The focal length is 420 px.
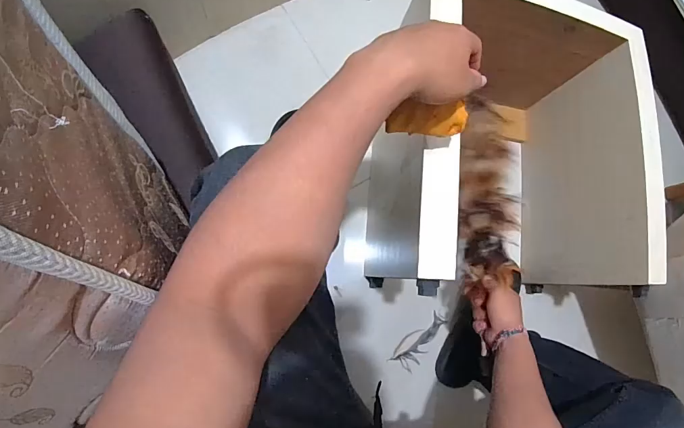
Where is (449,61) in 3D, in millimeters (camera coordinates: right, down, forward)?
(83, -123, 312)

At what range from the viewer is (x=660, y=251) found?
1.602 ft

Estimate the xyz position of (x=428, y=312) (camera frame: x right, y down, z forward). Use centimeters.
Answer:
(17.6, 20.4, 83.9)

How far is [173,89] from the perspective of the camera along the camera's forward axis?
59.8cm

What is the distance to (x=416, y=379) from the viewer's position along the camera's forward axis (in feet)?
2.688

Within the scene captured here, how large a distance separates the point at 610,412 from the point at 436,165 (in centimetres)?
39.8

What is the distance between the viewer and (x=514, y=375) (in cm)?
48.0

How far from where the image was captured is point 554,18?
1.846ft

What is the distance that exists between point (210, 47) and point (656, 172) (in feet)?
3.030

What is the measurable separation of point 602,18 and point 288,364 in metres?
0.679

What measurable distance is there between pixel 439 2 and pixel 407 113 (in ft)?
0.746

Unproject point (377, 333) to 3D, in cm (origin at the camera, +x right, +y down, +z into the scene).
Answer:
(6.8, 24.3, 82.9)

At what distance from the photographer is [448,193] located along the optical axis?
46.4 cm

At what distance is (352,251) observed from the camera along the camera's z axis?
86.6 centimetres

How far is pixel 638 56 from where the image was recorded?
0.530m

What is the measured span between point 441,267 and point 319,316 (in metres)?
0.154

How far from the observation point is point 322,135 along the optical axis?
0.934 ft
